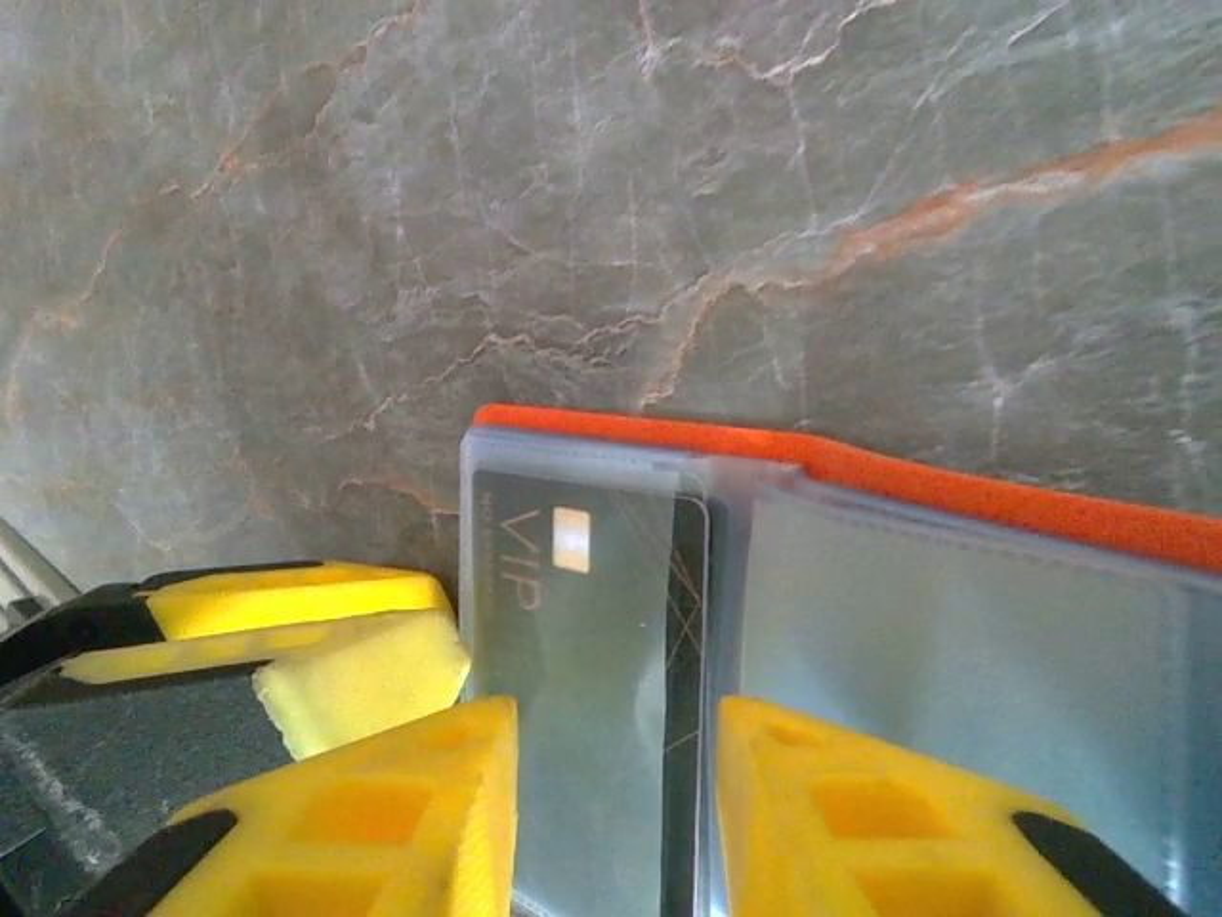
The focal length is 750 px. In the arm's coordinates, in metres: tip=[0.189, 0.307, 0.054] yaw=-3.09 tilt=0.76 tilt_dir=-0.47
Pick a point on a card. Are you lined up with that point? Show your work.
Card: pixel (583, 650)
Spot straight below the gripper: (741, 663)
Error right in the picture ≈ -0.030 m
Error up in the picture ≈ -0.004 m
Picture right, in the arm's axes = (cos(yaw), sin(yaw)) = (cos(-3.09), sin(-3.09)) = (-0.999, -0.052)
Picture up, in the arm's axes = (-sin(yaw), cos(yaw)) = (0.052, -0.999)
Move = error right × picture right + error up × picture up = -0.030 × (-0.999, -0.052) + (-0.004) × (0.052, -0.999) = (0.030, 0.006) m
Target = tip + move = (0.189, 0.307) + (0.030, 0.006) = (0.219, 0.313) m
Length of the move = √(0.030² + 0.006²) = 0.031 m
Lined up (within 0.02 m)? 0.031 ≥ 0.02, so no
